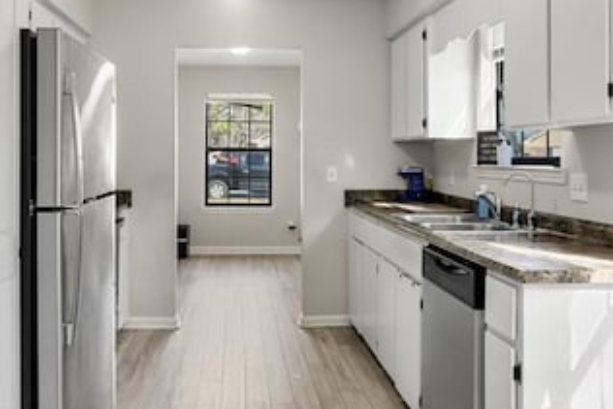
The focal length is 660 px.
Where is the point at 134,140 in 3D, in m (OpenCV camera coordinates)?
(-1.36, -0.51, 5.08)

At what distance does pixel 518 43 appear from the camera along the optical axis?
2855mm

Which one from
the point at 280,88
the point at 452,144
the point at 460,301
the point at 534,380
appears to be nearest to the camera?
the point at 534,380

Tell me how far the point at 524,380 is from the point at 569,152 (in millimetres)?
1329

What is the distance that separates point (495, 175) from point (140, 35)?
290 cm

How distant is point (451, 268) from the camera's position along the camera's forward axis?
278 centimetres

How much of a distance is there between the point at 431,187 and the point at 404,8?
1.39 m

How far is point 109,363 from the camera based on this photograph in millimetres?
3027

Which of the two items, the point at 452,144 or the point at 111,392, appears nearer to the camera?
the point at 111,392

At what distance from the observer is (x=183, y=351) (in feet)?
14.9

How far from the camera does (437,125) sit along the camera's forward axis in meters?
4.25

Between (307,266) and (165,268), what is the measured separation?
43.9 inches

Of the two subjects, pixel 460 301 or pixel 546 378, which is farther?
pixel 460 301

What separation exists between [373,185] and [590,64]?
3.00 metres

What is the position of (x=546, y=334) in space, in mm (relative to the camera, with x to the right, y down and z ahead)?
(763, 409, 2206)

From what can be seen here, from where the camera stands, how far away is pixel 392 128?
16.9 feet

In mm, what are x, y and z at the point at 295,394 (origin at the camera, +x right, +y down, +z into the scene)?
(-67, 1043, 3747)

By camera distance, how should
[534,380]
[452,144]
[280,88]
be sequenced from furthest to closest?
[280,88] → [452,144] → [534,380]

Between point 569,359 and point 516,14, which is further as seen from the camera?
point 516,14

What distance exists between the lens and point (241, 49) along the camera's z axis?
17.0 ft

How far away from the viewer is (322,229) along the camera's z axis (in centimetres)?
527

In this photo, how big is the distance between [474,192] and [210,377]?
2017mm

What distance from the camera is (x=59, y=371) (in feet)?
7.45
